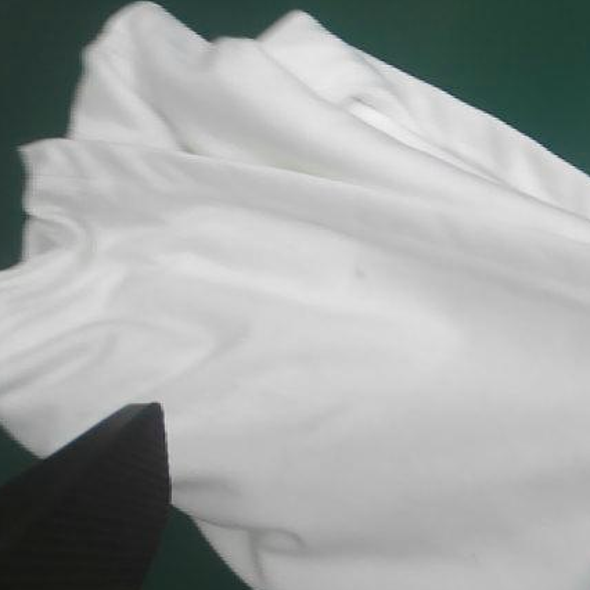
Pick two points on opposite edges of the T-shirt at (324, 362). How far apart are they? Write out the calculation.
True size ~ 20.3 cm
Edge pixels: (213, 547), (478, 110)
Size in the image = sqrt((478 - 213)**2 + (547 - 110)**2) = 511 px
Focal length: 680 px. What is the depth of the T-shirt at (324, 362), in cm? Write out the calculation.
Depth = focal length * true size / size in the image = 680 * 20.3 / 511 = 27.0 cm
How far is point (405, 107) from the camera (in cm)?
27.7
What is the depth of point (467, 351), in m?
0.252
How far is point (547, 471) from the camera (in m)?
0.236
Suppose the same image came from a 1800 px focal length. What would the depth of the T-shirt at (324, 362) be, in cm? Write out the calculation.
Depth = focal length * true size / size in the image = 1800 * 20.3 / 511 = 71.5 cm
